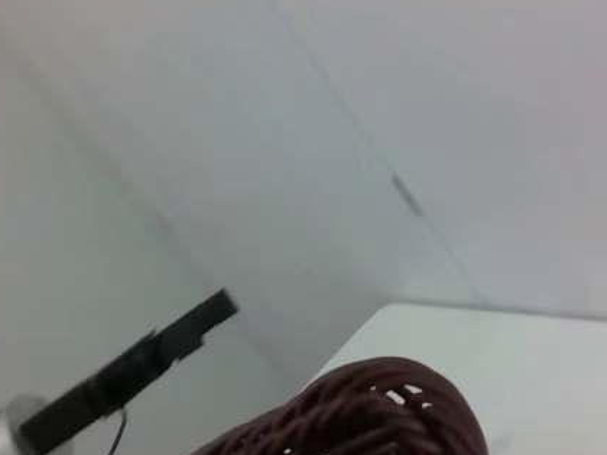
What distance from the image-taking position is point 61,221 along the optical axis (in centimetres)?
121.2

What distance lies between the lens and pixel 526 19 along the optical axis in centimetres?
52.0

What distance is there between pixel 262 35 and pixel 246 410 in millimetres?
806

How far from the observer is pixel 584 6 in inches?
19.17

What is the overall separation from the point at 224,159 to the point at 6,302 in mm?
426

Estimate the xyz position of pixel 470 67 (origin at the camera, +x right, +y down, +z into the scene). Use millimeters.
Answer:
(110, -105, 584)

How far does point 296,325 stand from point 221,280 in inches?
5.55

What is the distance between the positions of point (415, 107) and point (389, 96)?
2.4 cm

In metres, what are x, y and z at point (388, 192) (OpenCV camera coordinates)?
(0.075, -0.031, 0.776)

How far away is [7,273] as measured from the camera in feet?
3.884

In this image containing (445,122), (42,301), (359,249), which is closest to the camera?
(445,122)

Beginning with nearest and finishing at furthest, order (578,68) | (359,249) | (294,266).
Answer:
(578,68)
(359,249)
(294,266)

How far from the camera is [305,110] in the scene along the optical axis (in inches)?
30.26

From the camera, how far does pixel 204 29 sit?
0.782 meters

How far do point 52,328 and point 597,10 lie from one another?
36.77 inches

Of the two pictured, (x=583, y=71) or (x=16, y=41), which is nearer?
(x=583, y=71)

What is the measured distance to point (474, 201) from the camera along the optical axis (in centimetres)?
69.9

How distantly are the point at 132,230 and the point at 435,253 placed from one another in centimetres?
58.7

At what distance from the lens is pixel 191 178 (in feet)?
3.495

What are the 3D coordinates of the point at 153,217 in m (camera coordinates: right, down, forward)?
(-0.217, -0.015, 1.270)

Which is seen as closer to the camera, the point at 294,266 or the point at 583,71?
the point at 583,71

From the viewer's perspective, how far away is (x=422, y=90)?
0.636 m

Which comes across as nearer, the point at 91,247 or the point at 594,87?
the point at 594,87
